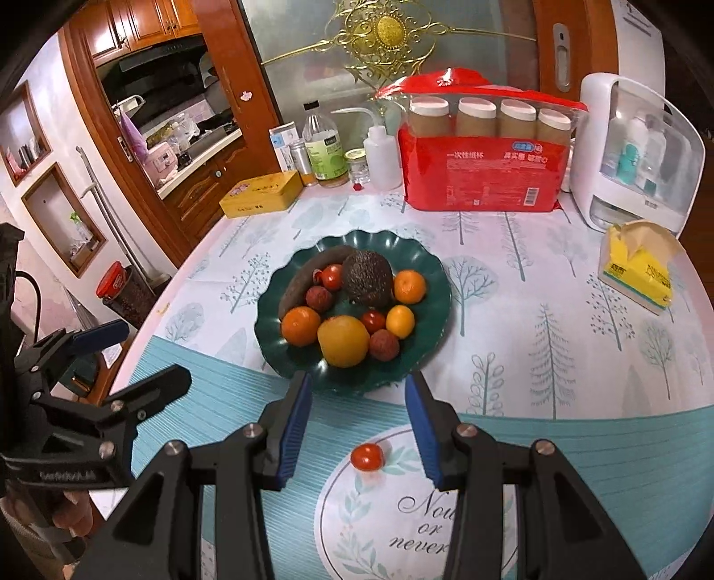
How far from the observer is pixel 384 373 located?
264mm

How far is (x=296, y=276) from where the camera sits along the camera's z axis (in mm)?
343

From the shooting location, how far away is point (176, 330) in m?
0.386

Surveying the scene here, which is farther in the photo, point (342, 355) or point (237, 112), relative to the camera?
point (237, 112)

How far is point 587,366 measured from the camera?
224 mm

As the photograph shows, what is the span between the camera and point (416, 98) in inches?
11.20

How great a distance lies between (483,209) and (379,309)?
0.271 m

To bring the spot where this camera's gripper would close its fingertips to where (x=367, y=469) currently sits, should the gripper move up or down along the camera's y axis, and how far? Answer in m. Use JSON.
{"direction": "down", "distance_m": 0.106}

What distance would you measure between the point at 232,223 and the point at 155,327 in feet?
0.948

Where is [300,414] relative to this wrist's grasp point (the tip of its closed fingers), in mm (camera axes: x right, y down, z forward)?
(-22, 3, -36)

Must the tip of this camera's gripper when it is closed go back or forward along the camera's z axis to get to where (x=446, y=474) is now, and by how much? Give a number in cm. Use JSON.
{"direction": "back", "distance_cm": 6.6}

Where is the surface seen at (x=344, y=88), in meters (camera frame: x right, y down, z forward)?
(-0.031, -0.484, 0.460)

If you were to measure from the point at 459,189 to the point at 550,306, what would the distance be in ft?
0.729

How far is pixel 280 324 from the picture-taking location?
13.09 inches

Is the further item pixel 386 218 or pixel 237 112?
pixel 237 112

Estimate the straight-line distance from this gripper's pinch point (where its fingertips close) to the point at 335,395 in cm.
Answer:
15.9

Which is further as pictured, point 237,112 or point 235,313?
point 237,112

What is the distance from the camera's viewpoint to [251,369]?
31.5 cm

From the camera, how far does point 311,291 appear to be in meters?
0.326

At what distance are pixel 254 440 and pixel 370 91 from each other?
0.652m

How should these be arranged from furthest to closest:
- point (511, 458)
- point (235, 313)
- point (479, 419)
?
point (235, 313), point (479, 419), point (511, 458)

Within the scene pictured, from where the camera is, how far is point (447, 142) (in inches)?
12.20

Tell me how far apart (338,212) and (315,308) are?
23.8cm

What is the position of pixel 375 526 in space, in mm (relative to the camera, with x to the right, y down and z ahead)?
(16, 197, 187)

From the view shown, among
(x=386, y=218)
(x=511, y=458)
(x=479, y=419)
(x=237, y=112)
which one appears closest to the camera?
(x=511, y=458)

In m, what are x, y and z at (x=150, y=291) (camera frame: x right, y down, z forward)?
(-1.113, -0.083, 1.155)
